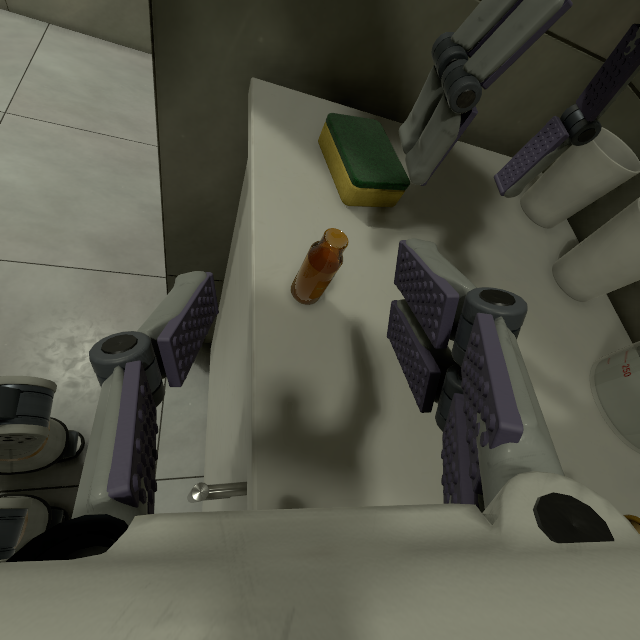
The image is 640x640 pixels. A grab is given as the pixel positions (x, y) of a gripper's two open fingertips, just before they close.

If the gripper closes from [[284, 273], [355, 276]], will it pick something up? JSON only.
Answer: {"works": true}

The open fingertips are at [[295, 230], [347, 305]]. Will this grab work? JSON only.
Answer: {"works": true}

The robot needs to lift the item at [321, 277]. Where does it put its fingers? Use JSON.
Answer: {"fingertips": [[290, 250], [347, 284]]}

